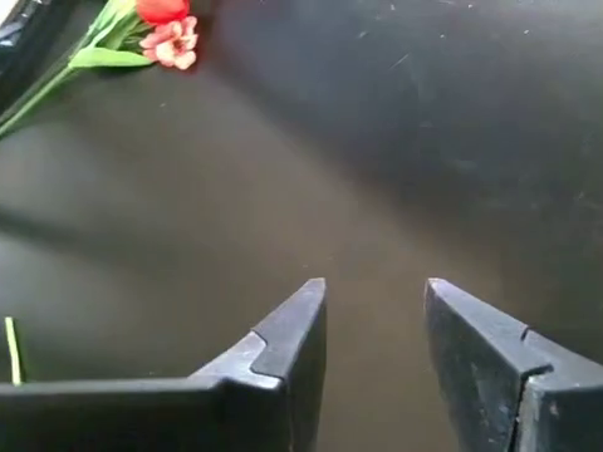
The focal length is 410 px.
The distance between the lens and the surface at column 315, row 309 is 8.4 centimeters.
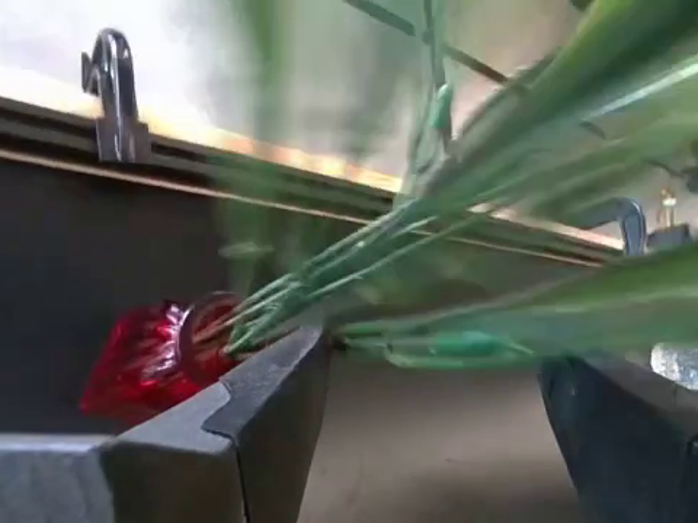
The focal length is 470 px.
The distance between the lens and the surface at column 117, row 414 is 22.8 centimeters.
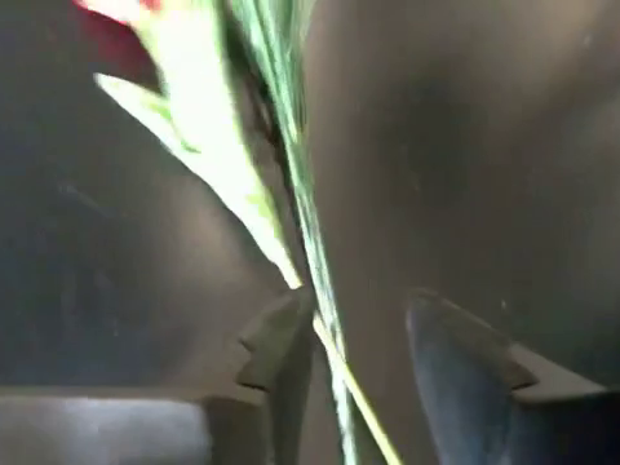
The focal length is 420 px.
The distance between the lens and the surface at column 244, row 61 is 17.7 centimeters.
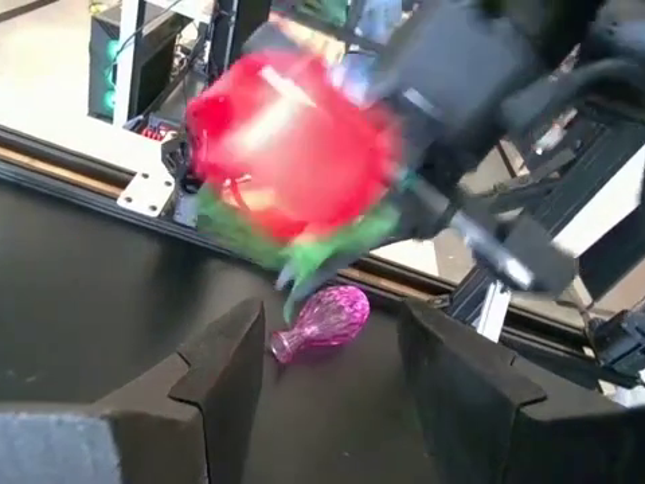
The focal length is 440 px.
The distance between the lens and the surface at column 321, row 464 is 38.1 centimeters.
